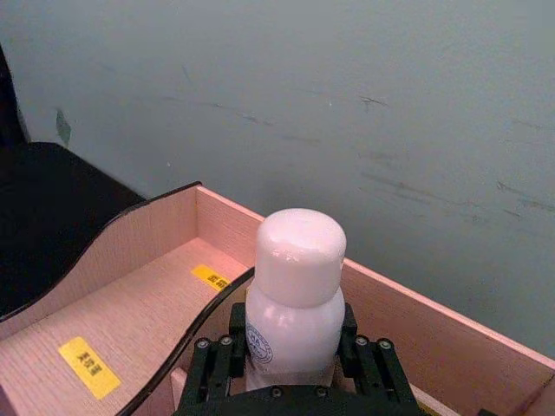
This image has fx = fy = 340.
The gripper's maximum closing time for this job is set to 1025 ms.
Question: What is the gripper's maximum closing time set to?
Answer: The maximum closing time is set to 1025 ms.

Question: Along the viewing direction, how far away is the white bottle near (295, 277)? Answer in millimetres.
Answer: roughly 118mm

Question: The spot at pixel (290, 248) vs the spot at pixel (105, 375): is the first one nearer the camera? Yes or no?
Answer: yes

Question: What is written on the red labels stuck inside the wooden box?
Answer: The labels are yellow, not red.

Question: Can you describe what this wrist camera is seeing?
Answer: A black gripper holds a white bottle with a rounded cap above a light wooden box or drawer with yellow labels inside. Behind it is a scuffed grey-blue wall, and something black is on the left.

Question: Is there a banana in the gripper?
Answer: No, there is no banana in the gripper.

